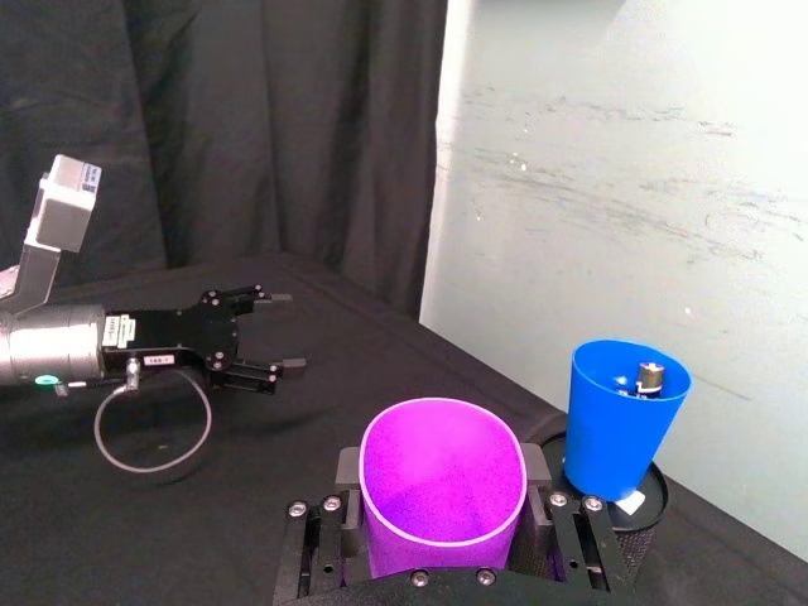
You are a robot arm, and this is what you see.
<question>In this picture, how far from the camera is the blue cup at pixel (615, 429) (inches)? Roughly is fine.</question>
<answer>10 inches or so.</answer>
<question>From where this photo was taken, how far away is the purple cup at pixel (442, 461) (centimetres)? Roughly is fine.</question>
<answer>Around 17 centimetres.</answer>
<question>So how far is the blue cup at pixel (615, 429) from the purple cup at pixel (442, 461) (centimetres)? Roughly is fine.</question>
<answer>About 14 centimetres, straight-line.</answer>
